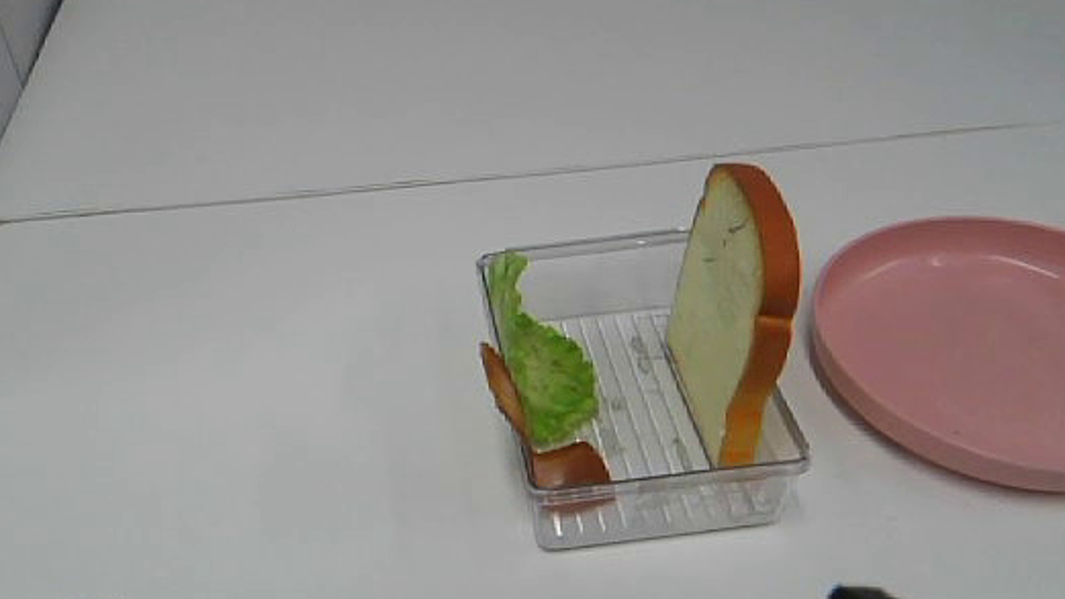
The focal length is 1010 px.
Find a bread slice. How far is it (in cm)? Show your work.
Location: (738, 287)
Opposite edges: (703, 443), (766, 174)
Size in the image = √((766 - 703)² + (443 - 174)²) = 276 px
Real size ≈ 14.0 cm
Distance from the camera = focal length · real size / size in the image = 1010 · 14.0 / 276 = 51.2 cm
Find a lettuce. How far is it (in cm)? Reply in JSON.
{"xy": [546, 362], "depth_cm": 57.3}
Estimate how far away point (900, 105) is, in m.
0.78
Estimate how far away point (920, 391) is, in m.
0.56
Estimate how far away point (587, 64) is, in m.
0.85
